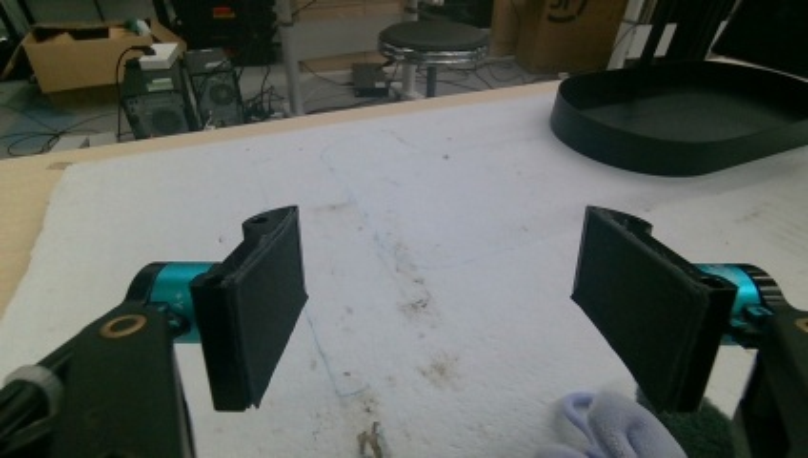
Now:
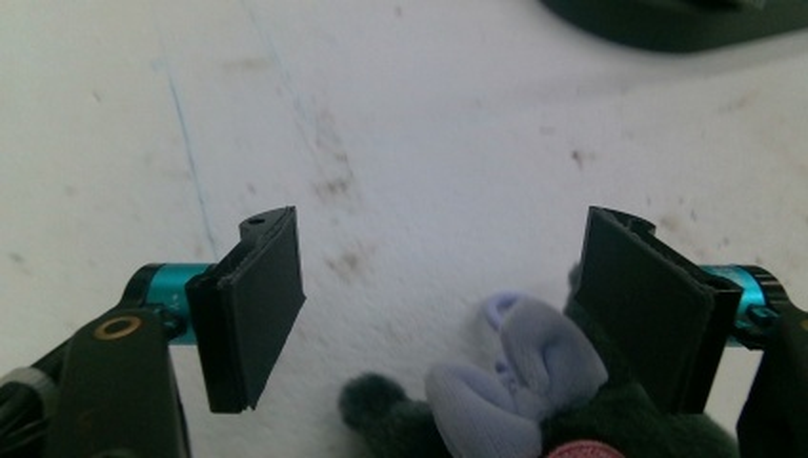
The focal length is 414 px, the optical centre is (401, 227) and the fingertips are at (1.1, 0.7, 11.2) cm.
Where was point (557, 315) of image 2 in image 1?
[632, 407]
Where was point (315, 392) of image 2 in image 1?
out of view
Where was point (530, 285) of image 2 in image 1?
[599, 385]
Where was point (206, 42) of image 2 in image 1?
[298, 193]
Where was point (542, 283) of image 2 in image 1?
[608, 383]
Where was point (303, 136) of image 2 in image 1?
[385, 265]
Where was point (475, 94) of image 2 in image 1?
[520, 220]
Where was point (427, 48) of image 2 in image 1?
[474, 185]
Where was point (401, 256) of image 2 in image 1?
[481, 363]
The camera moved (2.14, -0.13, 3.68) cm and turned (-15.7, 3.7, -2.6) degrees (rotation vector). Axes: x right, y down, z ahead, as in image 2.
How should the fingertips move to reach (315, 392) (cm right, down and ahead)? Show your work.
In image 1: out of view, so can't triangulate
Depth by eye ≈ 12.2 cm
Right of the camera = (x − centre x) × depth / focal length = (315 − 401) × 12.2 / 414 = -2.5 cm
Down from the camera = (y − centre y) × depth / focal length = (392 − 227) × 12.2 / 414 = 4.9 cm
Offset = (right, down, depth) − fingertips = (-2.5, 4.9, 12.2) − (1.1, 0.7, 11.2) = (-3.6, 4.2, 1.0) cm
Would the fingertips close on that exact spot? no
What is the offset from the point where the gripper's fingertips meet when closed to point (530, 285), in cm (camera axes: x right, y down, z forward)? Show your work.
In image 1: (599, 385)
Lens distortion: small
Without the rotation = (599, 385) rotated by (15.7, -3.7, 2.6) degrees = (552, 269)
Shift in x = 552 − 530 = 22 px
Pixels from centre = 552 − 401 = 151 px
Depth = (focal length × move right − pixels from centre × move ahead) / shift = (414 × 2.14 − 151 × 3.68) / 22 = (885.96 − 555.68) / 22 = 330.28 / 22 = 15.0 cm
Right of the camera = (x − centre x) × depth / focal length = (530 − 401) × 15.0 / 414 = 4.7 cm
Down from the camera = (y − centre y) × depth / focal length = (285 − 227) × 15.0 / 414 = 2.1 cm
Offset = (right, down, depth) − fingertips = (4.7, 2.1, 15.0) − (1.1, 0.7, 11.2) = (3.6, 1.4, 3.8) cm
Would the fingertips close on that exact spot? no
